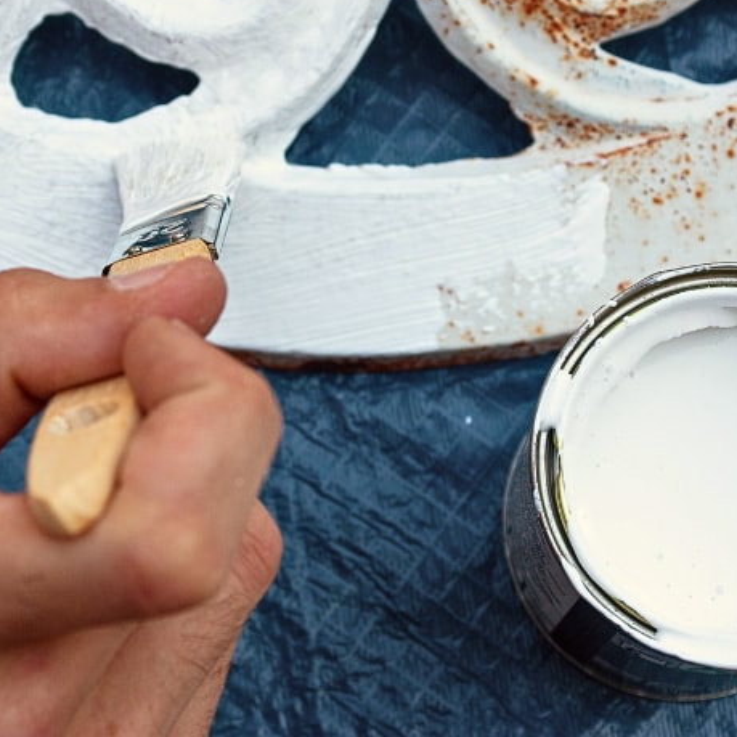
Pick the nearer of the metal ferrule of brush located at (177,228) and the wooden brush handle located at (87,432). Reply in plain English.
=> Pretty sure it's the wooden brush handle.
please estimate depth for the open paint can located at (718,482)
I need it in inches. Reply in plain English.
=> Looks like 18 inches.
